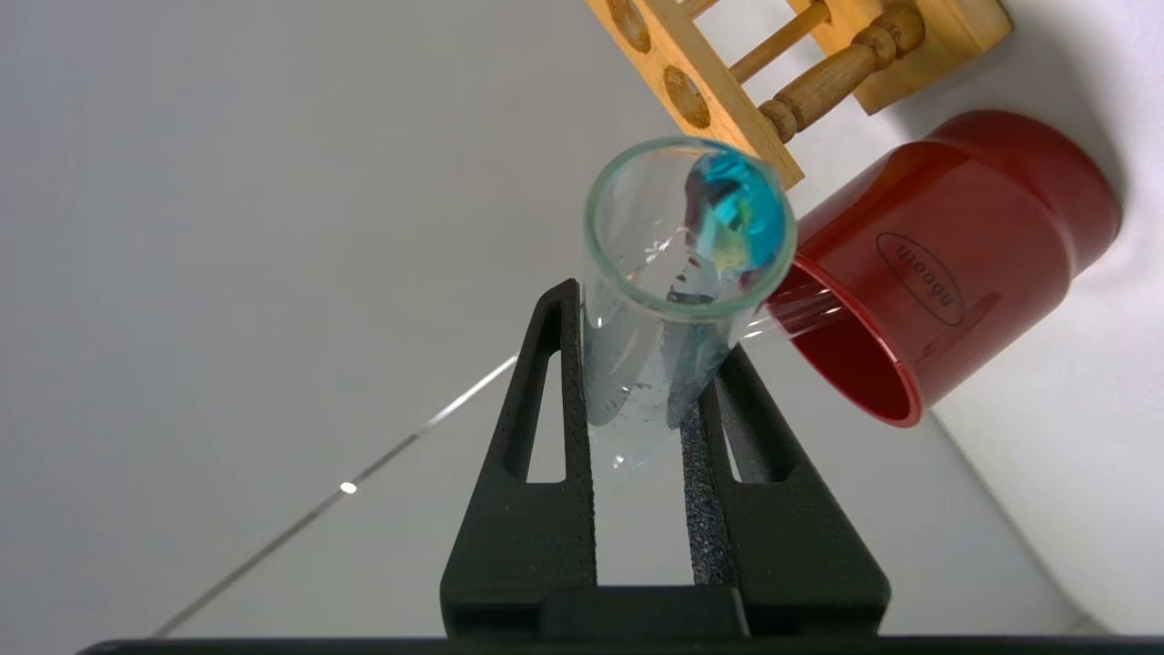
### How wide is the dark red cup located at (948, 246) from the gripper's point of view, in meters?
0.074 meters.

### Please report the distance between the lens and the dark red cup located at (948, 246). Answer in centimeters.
18.2 centimeters.

